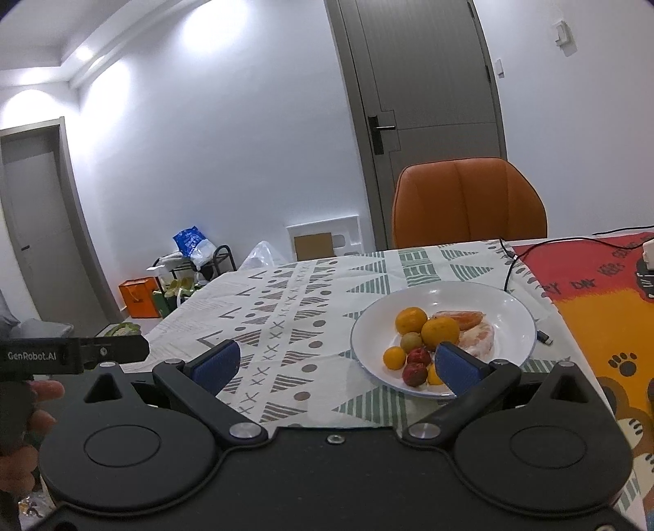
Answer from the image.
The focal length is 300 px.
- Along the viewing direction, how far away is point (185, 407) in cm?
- 6 cm.
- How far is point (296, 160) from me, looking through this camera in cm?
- 179 cm.
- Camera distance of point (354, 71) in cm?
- 151 cm.
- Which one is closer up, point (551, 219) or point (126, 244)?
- Point (551, 219).
